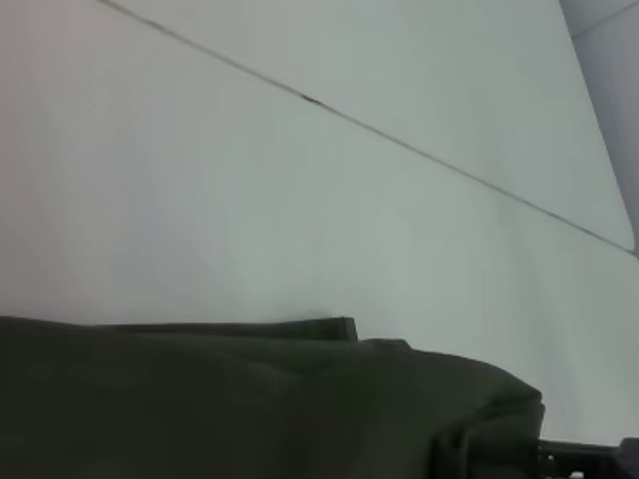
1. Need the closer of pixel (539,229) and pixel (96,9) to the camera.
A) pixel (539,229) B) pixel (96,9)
B) pixel (96,9)
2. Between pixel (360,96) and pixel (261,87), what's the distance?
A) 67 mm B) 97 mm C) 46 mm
B) 97 mm
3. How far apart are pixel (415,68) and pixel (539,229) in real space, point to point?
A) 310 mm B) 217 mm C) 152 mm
C) 152 mm
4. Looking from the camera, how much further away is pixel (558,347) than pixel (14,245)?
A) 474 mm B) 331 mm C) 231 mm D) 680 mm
B) 331 mm
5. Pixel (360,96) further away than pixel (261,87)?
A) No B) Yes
B) Yes
